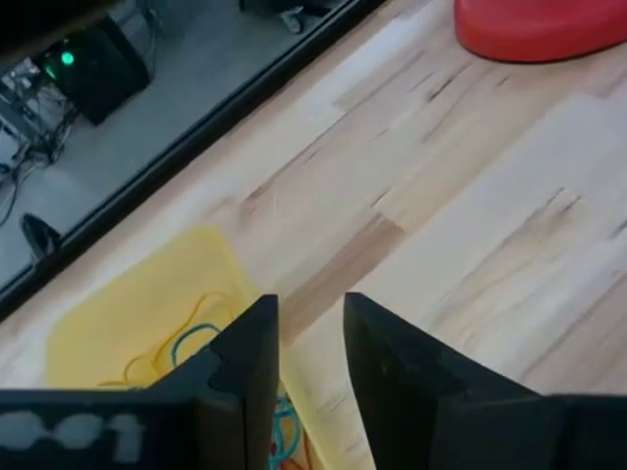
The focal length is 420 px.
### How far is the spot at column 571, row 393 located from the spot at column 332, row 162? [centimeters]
21

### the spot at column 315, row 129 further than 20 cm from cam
Yep

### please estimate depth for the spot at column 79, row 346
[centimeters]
25

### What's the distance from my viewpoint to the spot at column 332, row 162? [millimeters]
339

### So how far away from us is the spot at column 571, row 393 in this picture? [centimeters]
21

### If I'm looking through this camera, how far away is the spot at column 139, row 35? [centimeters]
271

